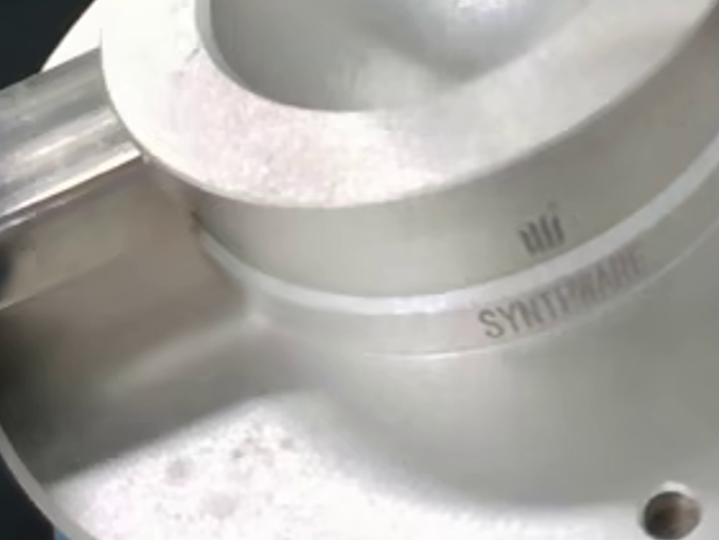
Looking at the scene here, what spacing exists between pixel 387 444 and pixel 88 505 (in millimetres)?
36

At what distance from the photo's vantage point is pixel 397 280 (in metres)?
0.169

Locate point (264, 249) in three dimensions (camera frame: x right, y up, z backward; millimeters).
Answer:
(-11, 2, -174)

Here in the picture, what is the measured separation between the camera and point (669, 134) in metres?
0.163

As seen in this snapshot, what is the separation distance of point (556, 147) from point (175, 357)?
5.8cm

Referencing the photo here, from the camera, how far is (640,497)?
0.519 feet

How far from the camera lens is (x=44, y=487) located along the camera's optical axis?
184 mm

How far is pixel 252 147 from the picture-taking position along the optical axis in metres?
0.168

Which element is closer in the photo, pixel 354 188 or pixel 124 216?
pixel 354 188

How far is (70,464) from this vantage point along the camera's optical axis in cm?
18.5

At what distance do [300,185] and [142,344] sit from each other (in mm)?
40

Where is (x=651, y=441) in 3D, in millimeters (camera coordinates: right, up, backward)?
(30, -18, -161)

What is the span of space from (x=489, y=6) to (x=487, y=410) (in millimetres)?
45

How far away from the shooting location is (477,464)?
167 mm

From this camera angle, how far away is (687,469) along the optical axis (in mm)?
158

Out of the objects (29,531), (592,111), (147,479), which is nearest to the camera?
(592,111)

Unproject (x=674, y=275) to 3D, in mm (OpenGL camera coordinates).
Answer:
(34, -1, -171)

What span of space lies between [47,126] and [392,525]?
6.5cm

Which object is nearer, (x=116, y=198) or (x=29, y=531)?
(x=116, y=198)

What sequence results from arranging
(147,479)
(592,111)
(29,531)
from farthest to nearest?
1. (29,531)
2. (147,479)
3. (592,111)

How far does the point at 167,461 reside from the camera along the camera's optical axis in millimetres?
181

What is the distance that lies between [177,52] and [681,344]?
0.067 metres

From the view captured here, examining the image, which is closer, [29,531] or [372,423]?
[372,423]
